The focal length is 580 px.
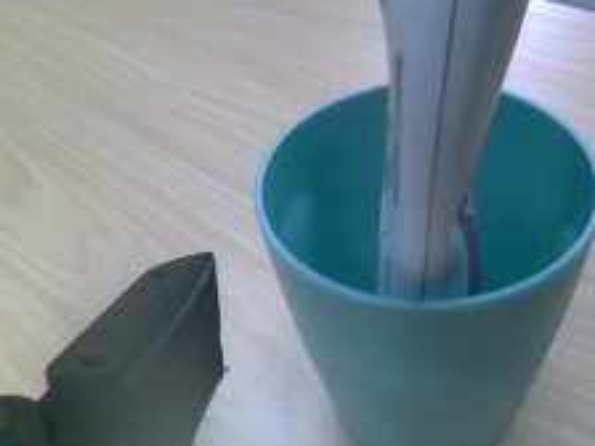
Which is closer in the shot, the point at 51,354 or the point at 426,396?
the point at 426,396

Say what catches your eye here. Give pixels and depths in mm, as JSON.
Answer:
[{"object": "cup", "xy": [434, 343], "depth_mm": 124}]

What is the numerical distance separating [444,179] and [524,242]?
0.091 meters

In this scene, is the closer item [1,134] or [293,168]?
[293,168]

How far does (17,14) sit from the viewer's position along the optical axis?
1.729 feet

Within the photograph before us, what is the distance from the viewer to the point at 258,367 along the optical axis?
231 mm

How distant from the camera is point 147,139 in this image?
360 mm

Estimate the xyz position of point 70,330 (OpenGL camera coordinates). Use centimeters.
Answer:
(-9.7, -4.7, -26.2)

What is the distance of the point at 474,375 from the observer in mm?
137

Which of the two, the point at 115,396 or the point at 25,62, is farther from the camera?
the point at 25,62

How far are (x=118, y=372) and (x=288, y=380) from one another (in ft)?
0.539

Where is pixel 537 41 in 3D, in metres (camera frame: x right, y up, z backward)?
(0.162, 0.123, -0.377)

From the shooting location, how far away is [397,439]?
17.6 centimetres

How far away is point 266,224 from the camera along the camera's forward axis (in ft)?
0.456

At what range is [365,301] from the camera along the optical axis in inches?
4.67

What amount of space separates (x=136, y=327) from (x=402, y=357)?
0.074 meters

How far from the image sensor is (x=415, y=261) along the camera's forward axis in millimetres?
114

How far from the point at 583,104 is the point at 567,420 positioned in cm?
20.1
